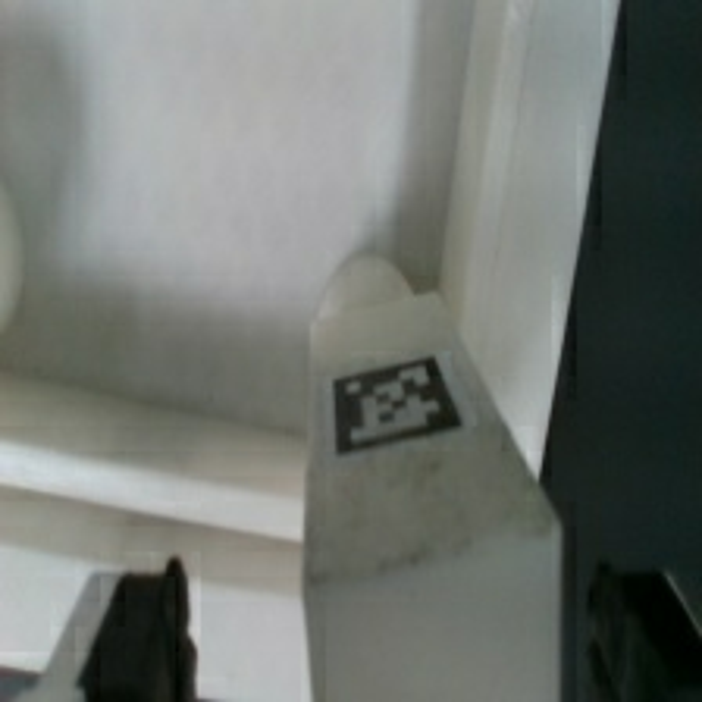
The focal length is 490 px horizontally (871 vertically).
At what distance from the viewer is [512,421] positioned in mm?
129

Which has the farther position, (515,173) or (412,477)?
(515,173)

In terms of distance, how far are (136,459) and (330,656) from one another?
0.081m

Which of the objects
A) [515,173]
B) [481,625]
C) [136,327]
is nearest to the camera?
[481,625]

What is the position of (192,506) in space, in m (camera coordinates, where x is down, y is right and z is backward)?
(0.022, -0.040, -0.122)

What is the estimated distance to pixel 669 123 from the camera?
0.148m

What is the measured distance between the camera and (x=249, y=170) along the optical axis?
0.446 ft

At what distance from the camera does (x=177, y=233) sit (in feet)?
0.448

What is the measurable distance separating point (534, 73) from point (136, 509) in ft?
0.364

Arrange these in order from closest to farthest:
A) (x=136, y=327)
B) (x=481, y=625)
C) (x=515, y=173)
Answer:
1. (x=481, y=625)
2. (x=515, y=173)
3. (x=136, y=327)

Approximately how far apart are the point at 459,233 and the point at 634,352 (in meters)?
0.070

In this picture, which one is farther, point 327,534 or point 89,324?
point 89,324

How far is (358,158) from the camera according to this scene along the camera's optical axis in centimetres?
13.9

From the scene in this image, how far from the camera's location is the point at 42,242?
13.3 cm

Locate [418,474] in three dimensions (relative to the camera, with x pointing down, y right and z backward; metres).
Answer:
(0.010, 0.009, -0.071)

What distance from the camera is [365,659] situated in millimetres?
61

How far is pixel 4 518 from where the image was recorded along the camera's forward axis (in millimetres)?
125

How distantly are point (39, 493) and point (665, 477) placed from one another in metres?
0.190

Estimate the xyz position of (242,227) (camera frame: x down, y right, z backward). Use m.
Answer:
(-0.019, -0.032, -0.138)

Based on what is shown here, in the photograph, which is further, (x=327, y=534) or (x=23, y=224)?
(x=23, y=224)

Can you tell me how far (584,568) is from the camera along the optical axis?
6.72 inches

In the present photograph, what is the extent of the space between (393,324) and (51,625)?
0.101m

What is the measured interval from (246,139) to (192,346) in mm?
36
